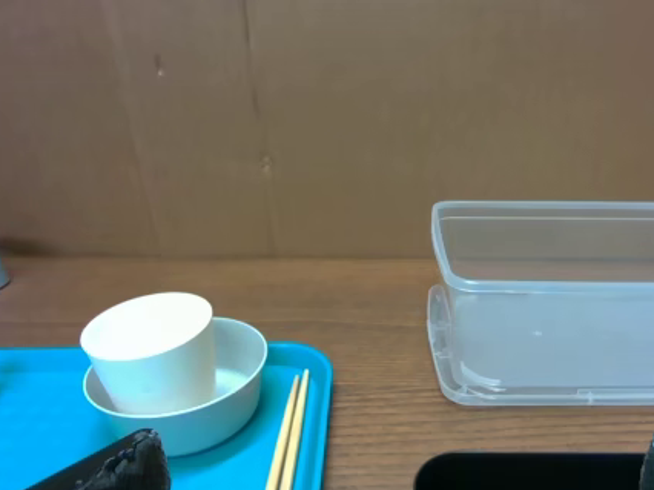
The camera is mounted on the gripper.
Prompt: If the arm jogs its gripper a bit to the right in the camera image, does that move it toward or away from the white cup?
Response: Away from

Prompt: Hand placement for shoving the white cup away from the gripper: left or right side of it, from the camera's view?
Response: Right

Prompt: To slide the small white bowl located at 197,427 away from the centre of the photo, which side of it should I push, right or left?
Response: Right

